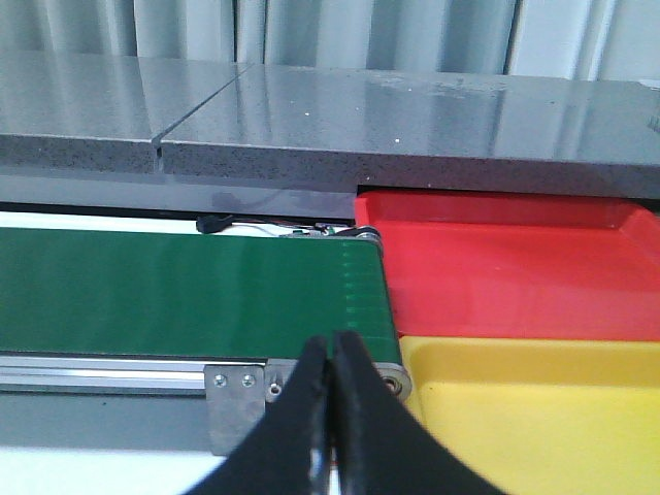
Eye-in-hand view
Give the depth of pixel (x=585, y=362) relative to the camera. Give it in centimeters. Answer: Approx. 36.3 centimeters.
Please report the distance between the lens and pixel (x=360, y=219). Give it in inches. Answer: Approx. 21.0 inches.
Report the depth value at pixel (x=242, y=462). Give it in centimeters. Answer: Approx. 6.8 centimeters.
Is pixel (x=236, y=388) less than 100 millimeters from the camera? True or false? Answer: False.
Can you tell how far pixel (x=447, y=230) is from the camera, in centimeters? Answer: Approx. 57.9 centimeters.
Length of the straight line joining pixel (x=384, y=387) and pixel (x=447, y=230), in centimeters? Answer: Approx. 50.8 centimeters.
